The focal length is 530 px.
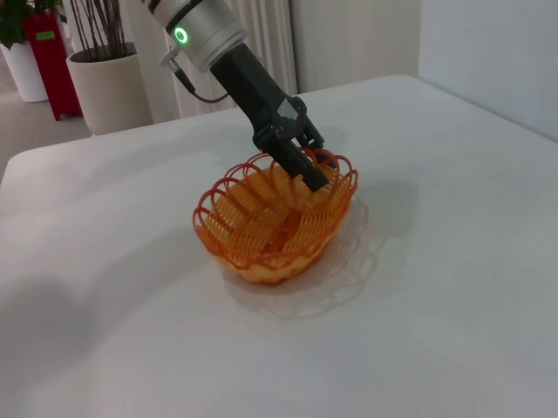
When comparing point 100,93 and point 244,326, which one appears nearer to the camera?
point 244,326

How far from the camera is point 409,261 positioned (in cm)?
41.6

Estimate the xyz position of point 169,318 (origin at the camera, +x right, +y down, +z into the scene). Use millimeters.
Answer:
(-84, 80, 388)

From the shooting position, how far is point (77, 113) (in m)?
2.796

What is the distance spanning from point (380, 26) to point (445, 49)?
58.4 centimetres

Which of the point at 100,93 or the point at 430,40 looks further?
the point at 100,93

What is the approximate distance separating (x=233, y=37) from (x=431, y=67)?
1.485ft

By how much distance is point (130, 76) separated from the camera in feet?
5.887

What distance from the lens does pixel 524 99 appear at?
24.64 inches

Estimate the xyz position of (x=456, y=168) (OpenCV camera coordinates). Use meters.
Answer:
(0.177, -0.043, 0.545)

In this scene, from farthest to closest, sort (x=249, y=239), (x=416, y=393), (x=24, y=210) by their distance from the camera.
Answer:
1. (x=24, y=210)
2. (x=249, y=239)
3. (x=416, y=393)

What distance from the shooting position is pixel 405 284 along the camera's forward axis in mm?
393

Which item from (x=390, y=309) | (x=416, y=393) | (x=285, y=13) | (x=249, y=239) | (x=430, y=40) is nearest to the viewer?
(x=416, y=393)

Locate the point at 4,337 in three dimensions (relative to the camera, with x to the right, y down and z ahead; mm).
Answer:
(-204, 93, 389)

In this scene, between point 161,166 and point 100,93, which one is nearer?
point 161,166

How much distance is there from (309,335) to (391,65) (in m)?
1.054

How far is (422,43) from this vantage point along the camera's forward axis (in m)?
0.797

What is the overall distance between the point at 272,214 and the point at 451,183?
0.595 ft

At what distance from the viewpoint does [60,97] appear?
2.736 m

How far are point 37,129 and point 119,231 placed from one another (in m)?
2.386

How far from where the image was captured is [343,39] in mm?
1499

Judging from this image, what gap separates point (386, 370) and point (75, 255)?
0.297 metres

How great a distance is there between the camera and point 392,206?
492mm
